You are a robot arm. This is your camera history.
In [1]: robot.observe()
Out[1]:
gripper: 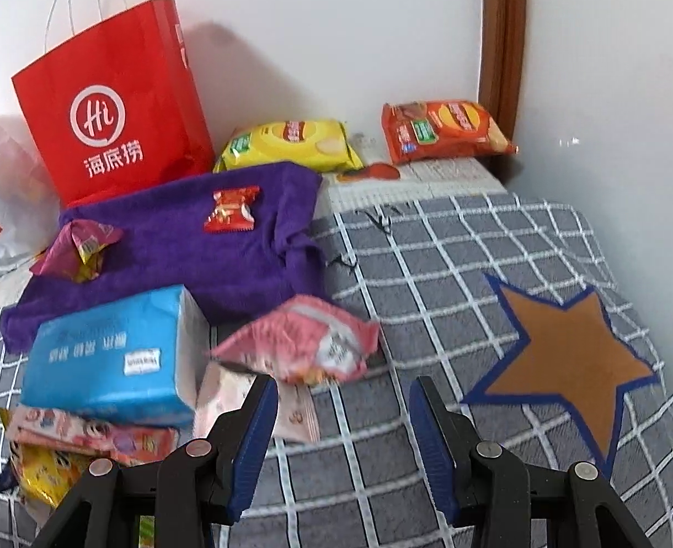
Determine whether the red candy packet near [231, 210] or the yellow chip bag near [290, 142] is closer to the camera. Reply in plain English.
The red candy packet sits closer.
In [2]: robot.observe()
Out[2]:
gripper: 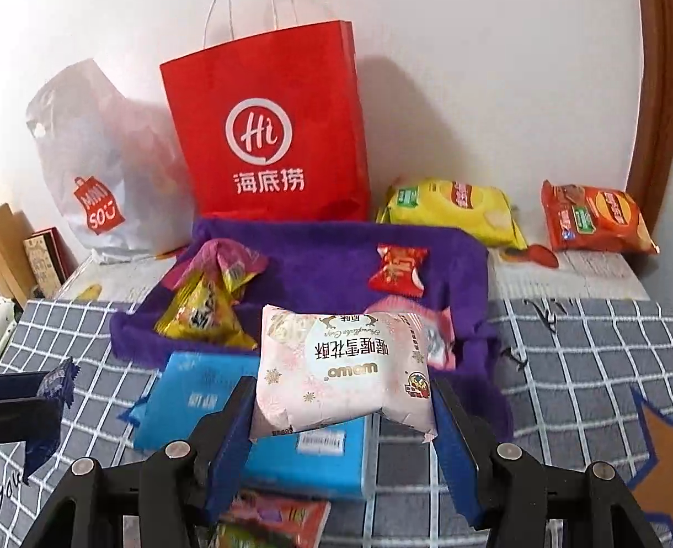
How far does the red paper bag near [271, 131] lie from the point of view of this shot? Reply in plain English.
Approximately 36.3 centimetres.
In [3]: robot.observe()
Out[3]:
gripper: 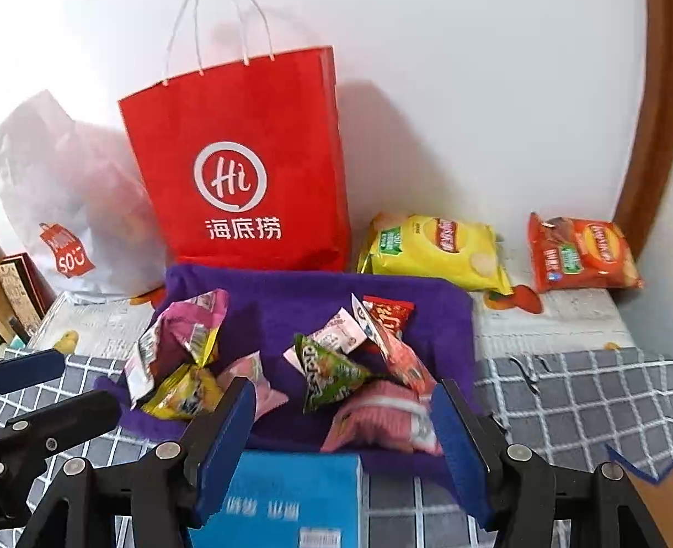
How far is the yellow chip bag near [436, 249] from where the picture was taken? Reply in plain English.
Roughly 40.0 centimetres.
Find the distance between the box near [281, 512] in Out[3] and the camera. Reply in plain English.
That's 17.4 centimetres.
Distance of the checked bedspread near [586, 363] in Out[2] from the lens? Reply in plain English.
23.9 centimetres from the camera.
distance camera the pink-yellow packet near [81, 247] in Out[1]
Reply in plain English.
Around 28.3 centimetres.
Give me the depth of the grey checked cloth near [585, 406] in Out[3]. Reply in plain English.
Around 25.3 centimetres.
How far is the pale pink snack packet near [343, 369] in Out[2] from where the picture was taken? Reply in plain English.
10.2 centimetres.
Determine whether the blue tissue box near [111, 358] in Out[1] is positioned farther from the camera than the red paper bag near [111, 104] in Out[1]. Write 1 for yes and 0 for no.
0
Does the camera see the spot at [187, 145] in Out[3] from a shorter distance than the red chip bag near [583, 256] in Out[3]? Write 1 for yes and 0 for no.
1
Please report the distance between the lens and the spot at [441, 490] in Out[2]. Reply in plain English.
Maybe 18.5 centimetres.
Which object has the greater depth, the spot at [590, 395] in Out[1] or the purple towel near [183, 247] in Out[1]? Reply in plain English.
The purple towel near [183, 247] in Out[1] is further away.
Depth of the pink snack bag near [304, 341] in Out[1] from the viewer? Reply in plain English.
18.7 centimetres or so.
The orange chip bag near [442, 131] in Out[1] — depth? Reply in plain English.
Around 43.6 centimetres.
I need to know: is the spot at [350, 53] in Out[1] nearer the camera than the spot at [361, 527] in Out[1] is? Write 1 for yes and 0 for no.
0
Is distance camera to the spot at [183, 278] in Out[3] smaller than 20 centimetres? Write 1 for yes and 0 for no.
0
